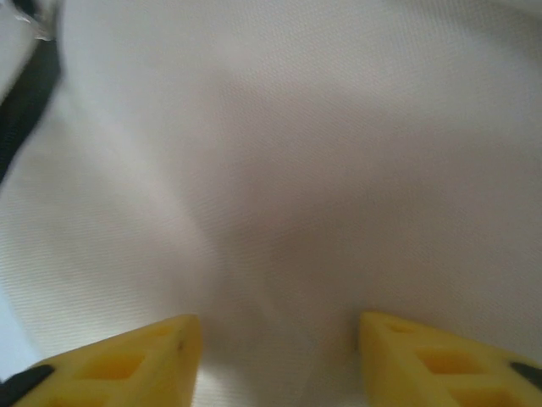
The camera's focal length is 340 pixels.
Camera-to-point (501, 259) range? Round it. Spell it out.
Answer:
nine centimetres
How far is point (275, 319) from where the picture was taken? Round it. Spell it out.
Answer:
ten centimetres
Please tell me the depth of point (180, 139) as seen from the camera. Round it. Spell it out.
Answer:
ten centimetres
Tell me the distance between point (180, 139) and point (275, 319). Round it. Spell it out.
Answer:
six centimetres
